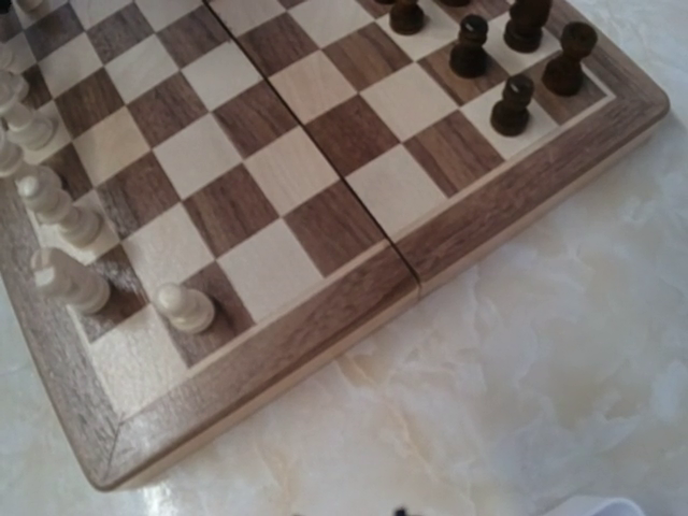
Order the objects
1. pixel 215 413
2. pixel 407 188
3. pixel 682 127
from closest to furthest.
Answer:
1. pixel 215 413
2. pixel 407 188
3. pixel 682 127

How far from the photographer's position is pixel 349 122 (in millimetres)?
222

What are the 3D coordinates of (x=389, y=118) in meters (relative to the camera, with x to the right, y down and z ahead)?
(0.021, -0.057, 0.222)

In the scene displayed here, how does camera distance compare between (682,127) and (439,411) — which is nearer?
(439,411)

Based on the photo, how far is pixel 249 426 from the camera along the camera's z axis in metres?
0.210

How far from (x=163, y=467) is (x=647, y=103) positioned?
0.825 ft

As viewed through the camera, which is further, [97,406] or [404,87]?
[404,87]

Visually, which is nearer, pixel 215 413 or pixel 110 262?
pixel 215 413

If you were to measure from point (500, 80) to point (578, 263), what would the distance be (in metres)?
0.085

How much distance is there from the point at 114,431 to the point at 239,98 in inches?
5.72

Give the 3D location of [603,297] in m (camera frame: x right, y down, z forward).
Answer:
(0.110, 0.016, 0.215)

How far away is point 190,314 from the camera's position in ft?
0.603

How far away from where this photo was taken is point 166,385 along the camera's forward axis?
0.192 meters

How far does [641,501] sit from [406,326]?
0.117 metres

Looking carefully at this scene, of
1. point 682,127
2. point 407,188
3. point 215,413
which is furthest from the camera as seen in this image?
point 682,127

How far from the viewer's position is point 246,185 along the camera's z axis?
0.217 metres

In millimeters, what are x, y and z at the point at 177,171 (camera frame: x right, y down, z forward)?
(-67, -36, 222)

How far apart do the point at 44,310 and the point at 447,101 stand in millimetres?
188

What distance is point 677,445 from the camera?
192 millimetres

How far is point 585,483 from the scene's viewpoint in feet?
0.629

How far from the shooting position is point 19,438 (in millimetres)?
215

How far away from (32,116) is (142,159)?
0.058 m

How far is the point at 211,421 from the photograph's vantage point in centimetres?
18.8
